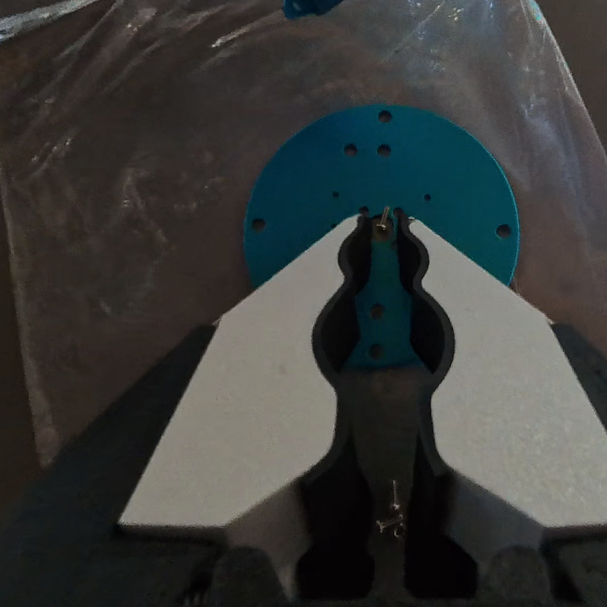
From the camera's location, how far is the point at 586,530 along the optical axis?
60mm

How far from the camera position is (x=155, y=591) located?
2.46 inches

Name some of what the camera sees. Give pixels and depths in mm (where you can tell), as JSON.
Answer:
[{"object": "bag", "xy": [141, 71], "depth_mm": 178}, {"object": "blue round disc", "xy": [381, 167], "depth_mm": 156}, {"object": "small screw", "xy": [384, 220]}]

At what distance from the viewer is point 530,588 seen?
5.5 centimetres

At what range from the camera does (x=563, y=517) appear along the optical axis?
2.40 inches

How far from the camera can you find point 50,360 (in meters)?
0.166

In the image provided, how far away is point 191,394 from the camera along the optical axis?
0.086 m

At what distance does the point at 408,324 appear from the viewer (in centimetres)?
14.6

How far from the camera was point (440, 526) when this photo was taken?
0.243 ft
